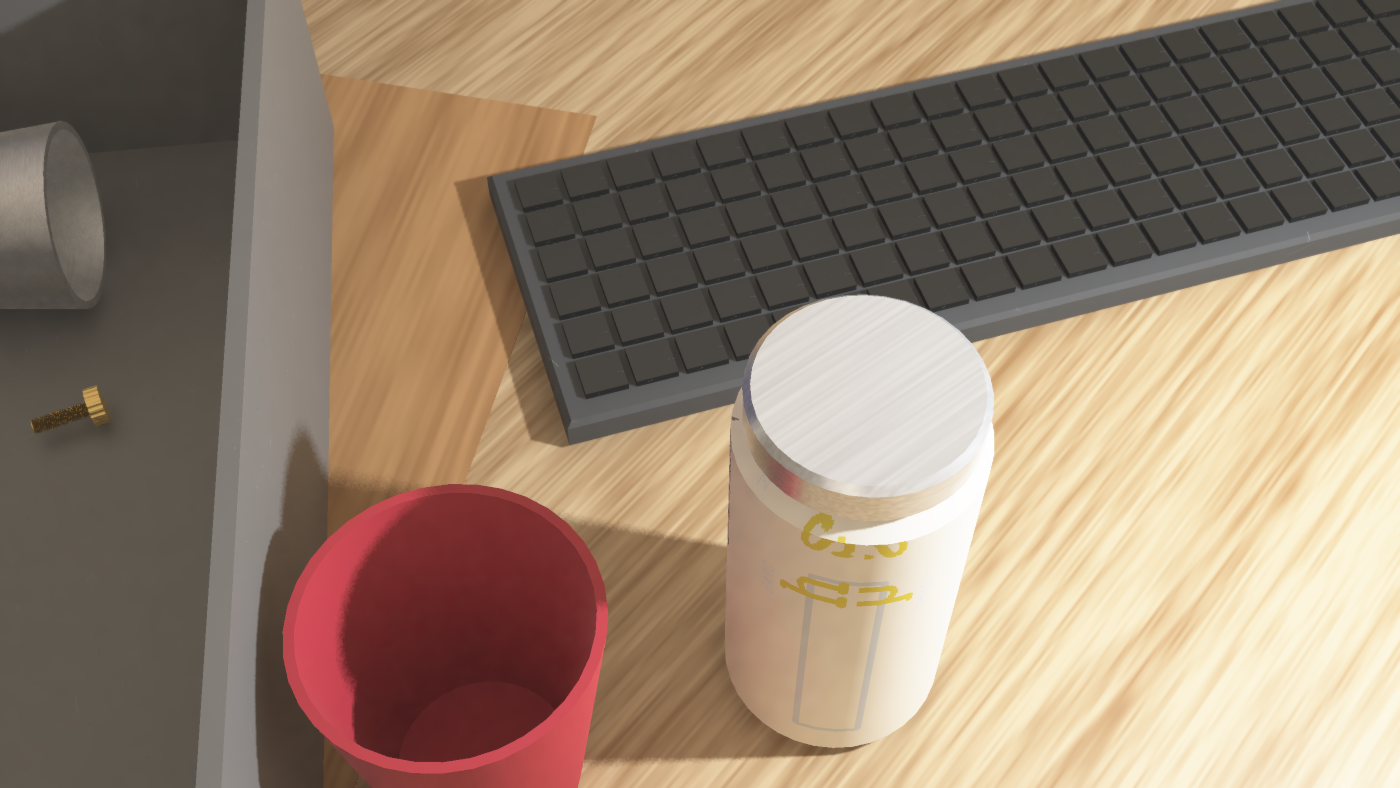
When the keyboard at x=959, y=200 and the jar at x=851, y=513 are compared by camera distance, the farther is the keyboard.
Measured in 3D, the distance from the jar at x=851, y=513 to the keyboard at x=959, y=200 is 0.26 m.
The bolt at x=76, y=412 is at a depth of 0.57 m.
